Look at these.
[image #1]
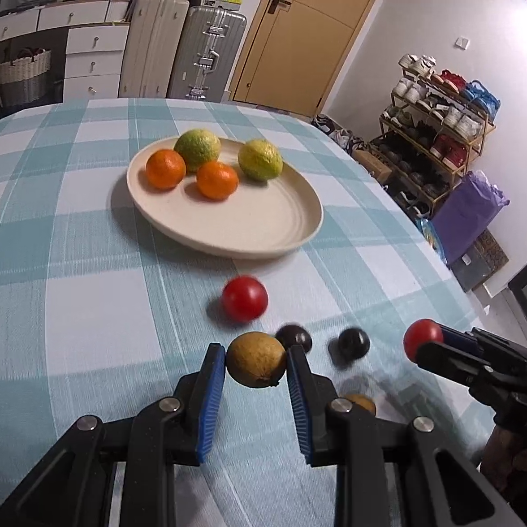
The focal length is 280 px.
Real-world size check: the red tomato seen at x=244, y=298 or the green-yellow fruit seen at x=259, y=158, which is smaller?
red tomato
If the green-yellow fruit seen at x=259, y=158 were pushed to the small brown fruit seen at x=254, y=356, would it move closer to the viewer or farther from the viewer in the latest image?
closer
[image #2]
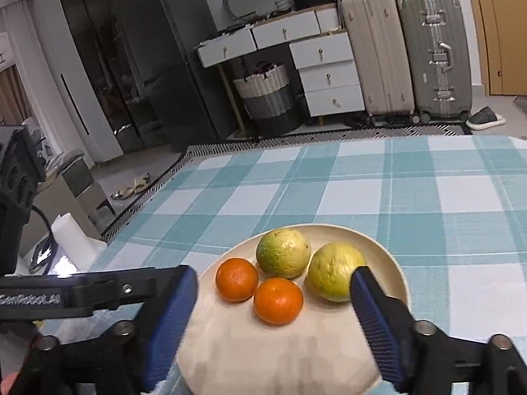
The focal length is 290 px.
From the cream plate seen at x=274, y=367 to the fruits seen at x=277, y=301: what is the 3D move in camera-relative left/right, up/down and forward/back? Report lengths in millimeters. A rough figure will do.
right: 3, up: 52, forward: 21
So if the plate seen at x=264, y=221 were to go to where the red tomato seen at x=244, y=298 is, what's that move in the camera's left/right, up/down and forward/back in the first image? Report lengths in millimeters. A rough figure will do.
left: 17, down: 78, back: 100
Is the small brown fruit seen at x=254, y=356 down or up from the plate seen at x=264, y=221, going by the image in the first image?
down
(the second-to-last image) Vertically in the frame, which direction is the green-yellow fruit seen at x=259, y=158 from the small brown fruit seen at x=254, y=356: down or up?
up
